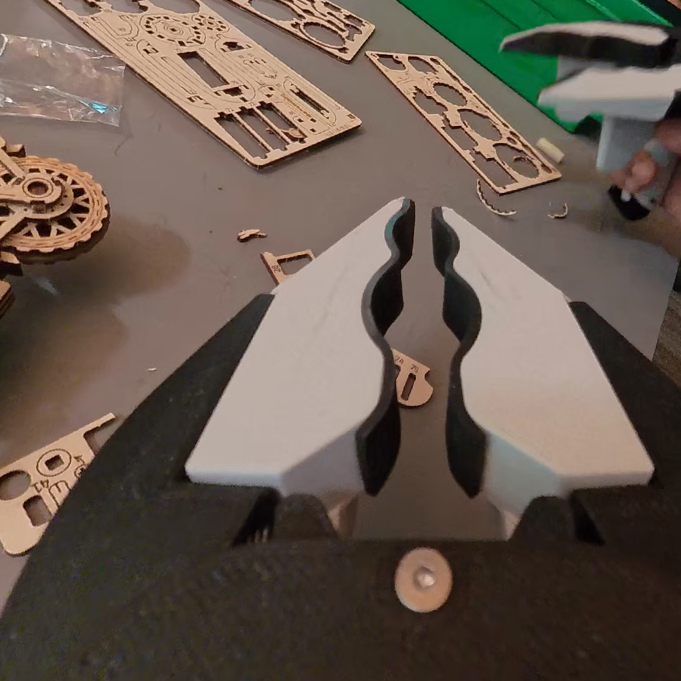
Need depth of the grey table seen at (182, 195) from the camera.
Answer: 0.219 m
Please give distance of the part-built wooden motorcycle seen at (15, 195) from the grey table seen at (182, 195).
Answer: 0.077 m
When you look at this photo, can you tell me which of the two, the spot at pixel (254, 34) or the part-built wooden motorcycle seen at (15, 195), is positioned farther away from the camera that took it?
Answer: the spot at pixel (254, 34)
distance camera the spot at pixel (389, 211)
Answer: 0.121 m
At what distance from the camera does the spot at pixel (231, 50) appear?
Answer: 0.287 m
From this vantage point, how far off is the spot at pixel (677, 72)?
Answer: 0.195 m
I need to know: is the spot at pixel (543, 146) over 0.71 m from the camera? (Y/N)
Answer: N
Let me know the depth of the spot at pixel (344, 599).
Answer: 0.055 m
